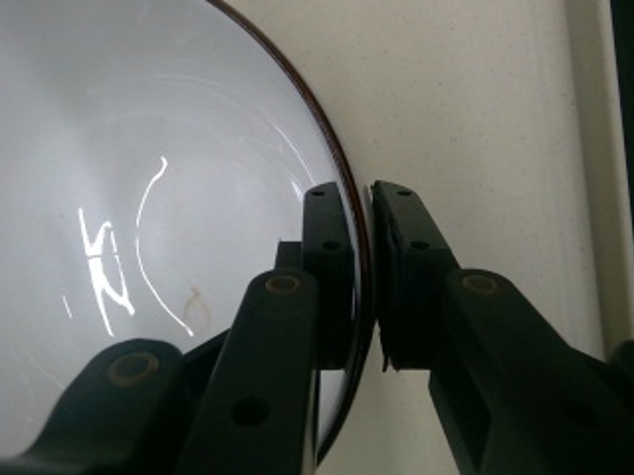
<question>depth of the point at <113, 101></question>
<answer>About 134 mm.</answer>
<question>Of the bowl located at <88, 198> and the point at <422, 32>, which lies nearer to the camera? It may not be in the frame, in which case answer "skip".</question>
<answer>The point at <422, 32>.</answer>
